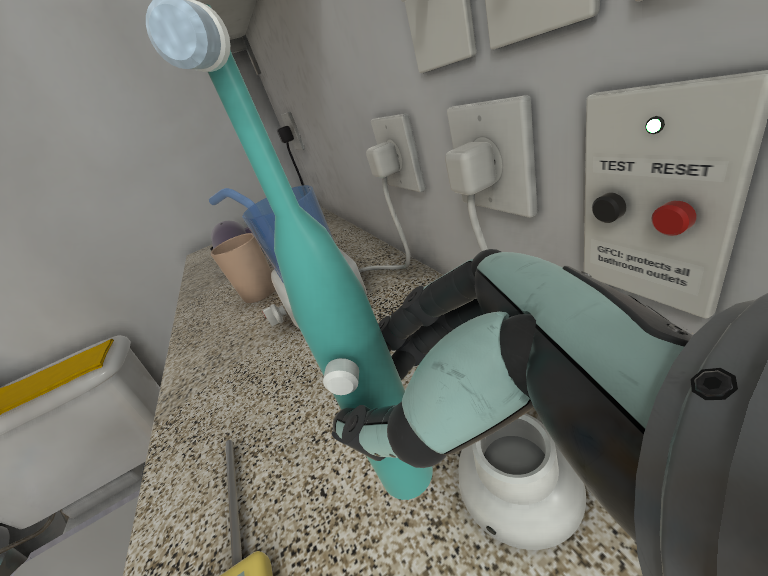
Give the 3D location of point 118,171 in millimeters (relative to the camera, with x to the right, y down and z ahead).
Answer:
(-647, -284, 815)

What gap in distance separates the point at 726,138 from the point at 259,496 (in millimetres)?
349

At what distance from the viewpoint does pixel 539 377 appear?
65mm

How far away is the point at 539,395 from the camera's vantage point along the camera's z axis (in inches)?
2.52

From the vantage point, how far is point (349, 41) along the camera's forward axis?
0.385 meters

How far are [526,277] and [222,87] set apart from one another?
0.090 m

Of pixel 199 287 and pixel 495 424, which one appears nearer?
pixel 495 424

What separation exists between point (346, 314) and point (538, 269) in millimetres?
60

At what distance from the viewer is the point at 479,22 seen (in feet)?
0.735

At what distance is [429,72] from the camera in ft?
0.953

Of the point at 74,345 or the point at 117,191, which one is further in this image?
the point at 74,345

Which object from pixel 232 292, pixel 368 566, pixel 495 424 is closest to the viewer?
pixel 495 424

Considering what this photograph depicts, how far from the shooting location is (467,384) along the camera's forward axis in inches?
2.99

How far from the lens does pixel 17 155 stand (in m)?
0.731

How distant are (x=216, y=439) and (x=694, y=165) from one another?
0.402 meters

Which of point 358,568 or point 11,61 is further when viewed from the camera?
point 11,61

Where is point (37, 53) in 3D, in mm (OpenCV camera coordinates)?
(-716, -485, 691)

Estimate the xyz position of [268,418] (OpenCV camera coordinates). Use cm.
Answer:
(-11.3, 12.7, 32.6)

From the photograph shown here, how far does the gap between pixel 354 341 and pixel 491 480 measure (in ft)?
0.442

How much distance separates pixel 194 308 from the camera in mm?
603

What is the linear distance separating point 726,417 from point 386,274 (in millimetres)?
466

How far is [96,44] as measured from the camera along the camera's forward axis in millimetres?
723

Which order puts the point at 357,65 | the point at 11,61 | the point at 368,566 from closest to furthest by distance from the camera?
1. the point at 368,566
2. the point at 357,65
3. the point at 11,61
